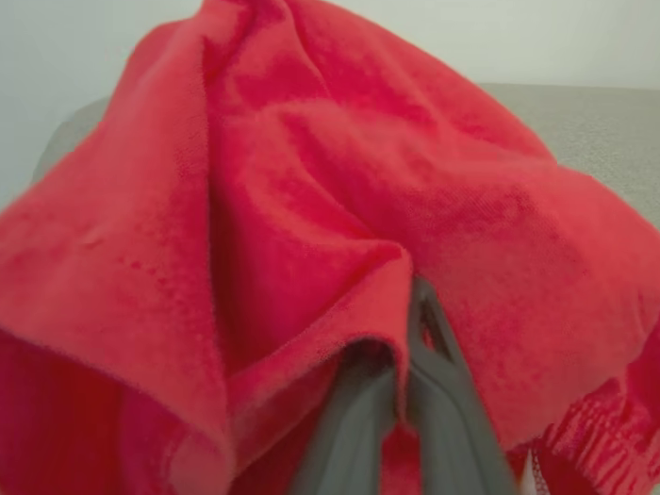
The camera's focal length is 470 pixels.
> Depth order question: does the point at (469, 57) come after the point at (323, 24) going away from the camera?
yes
> what is distance of the point at (589, 55) to the camera
Answer in a sentence.
In this image, the depth of the point at (589, 55) is roughly 47.5cm.
> Quick check: how far is the point at (606, 23) from the point at (73, 94)? Answer in a sentence.
Measured in 3D, the distance from the point at (606, 23) to the point at (73, 94) is 51.5cm.
